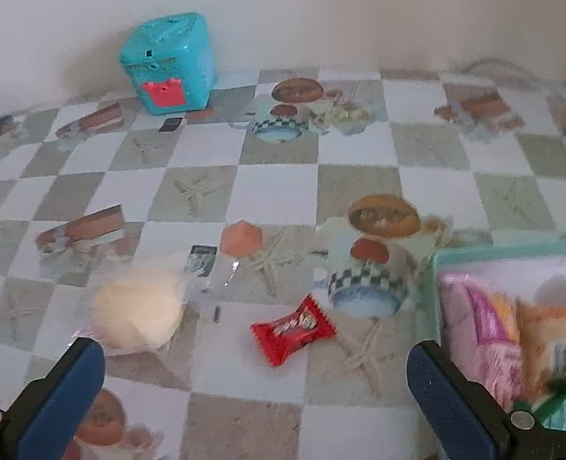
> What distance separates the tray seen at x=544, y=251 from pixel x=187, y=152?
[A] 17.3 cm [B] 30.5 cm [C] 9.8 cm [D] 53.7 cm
B
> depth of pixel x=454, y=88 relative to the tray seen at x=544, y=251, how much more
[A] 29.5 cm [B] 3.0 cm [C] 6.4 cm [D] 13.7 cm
D
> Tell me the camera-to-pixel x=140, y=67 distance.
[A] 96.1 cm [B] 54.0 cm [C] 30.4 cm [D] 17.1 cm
C
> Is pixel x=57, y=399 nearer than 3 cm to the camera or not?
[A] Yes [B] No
B
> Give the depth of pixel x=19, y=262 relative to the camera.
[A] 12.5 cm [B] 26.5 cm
B
